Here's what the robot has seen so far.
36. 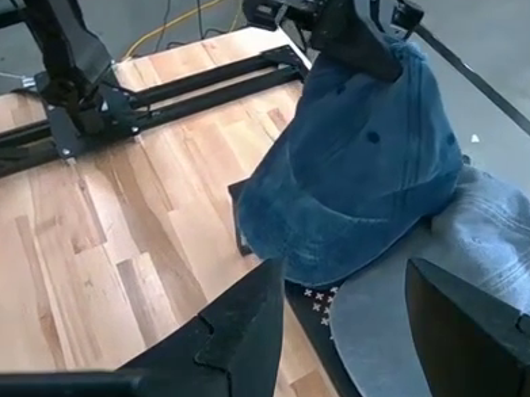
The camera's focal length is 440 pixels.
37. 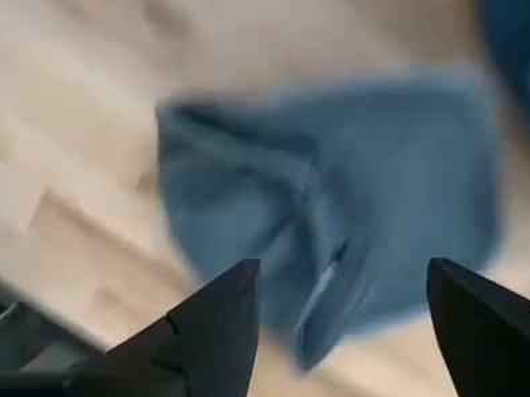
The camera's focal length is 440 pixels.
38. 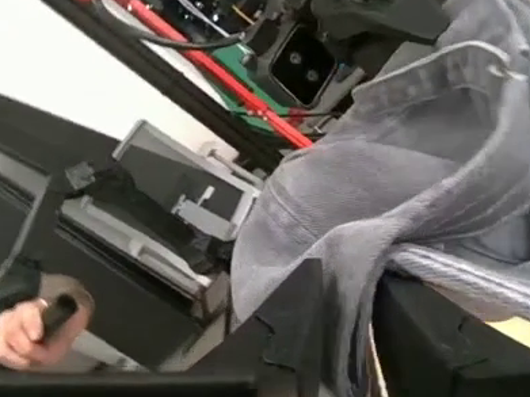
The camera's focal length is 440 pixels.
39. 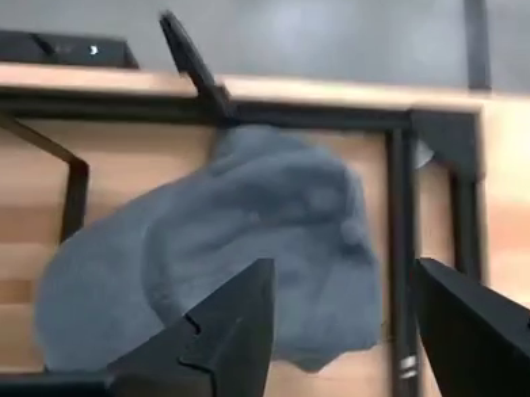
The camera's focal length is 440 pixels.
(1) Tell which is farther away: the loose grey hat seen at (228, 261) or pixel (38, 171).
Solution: Pixel (38, 171).
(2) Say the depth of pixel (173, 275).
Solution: 29.8 centimetres.
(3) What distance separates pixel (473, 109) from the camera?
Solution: 36.3 centimetres.
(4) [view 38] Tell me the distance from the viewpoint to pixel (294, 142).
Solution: 70.2 centimetres.
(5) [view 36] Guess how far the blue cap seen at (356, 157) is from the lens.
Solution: 36.9 centimetres.
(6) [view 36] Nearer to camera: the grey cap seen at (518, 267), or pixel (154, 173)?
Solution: The grey cap seen at (518, 267).
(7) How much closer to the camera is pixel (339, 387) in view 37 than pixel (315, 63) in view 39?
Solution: 94.4 centimetres.
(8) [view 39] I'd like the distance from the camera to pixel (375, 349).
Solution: 33.9 centimetres.
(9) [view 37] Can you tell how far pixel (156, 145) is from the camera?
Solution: 31.4 centimetres.
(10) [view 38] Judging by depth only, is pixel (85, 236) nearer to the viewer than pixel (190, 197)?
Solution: No.
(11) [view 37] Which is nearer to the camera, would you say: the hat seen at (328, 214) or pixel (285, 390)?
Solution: The hat seen at (328, 214).
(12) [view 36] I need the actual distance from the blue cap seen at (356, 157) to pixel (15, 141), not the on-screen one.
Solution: 60.0 centimetres.
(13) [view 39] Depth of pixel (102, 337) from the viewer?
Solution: 29.8 centimetres.
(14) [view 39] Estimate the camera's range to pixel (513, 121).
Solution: 36.8 centimetres.
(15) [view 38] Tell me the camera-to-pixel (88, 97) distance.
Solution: 285.0 centimetres.
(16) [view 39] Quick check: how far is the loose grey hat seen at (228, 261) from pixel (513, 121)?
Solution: 27.7 centimetres.
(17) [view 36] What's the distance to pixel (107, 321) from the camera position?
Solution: 57.0 centimetres.
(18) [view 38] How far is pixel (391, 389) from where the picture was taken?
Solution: 8.4 centimetres.
